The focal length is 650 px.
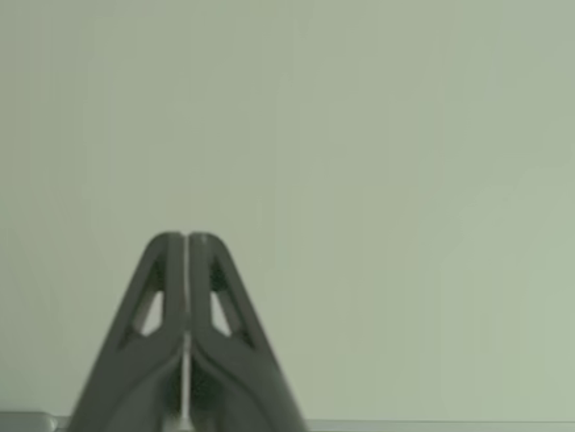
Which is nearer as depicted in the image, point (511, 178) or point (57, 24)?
point (57, 24)

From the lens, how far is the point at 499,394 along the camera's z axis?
2.885 ft

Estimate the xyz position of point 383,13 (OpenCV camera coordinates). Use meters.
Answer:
(0.084, -0.182, 0.600)

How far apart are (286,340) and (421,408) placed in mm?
219

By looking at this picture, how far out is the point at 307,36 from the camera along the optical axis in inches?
23.98

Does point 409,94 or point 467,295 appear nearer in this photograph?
point 409,94

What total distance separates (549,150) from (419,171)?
12.1 cm

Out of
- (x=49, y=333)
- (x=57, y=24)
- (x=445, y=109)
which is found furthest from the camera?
(x=49, y=333)

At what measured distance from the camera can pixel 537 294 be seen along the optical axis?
78.3cm

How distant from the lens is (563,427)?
904 millimetres

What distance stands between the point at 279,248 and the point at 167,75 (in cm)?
23.6

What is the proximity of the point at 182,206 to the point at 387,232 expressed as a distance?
22.6 centimetres

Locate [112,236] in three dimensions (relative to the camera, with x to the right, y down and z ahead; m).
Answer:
(-0.198, 0.023, 0.713)

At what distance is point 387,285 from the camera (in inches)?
30.45

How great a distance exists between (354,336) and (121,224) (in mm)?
319

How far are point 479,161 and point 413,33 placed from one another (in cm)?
15.3

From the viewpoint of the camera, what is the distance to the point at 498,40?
0.617 meters

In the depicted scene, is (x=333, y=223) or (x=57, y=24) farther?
(x=333, y=223)

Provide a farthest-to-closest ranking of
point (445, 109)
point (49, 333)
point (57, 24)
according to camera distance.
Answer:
1. point (49, 333)
2. point (445, 109)
3. point (57, 24)

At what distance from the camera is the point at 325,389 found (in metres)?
0.864

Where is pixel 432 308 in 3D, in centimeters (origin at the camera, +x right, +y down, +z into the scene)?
(16.6, 10.8, 79.5)

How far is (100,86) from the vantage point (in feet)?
2.025

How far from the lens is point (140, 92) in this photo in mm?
626
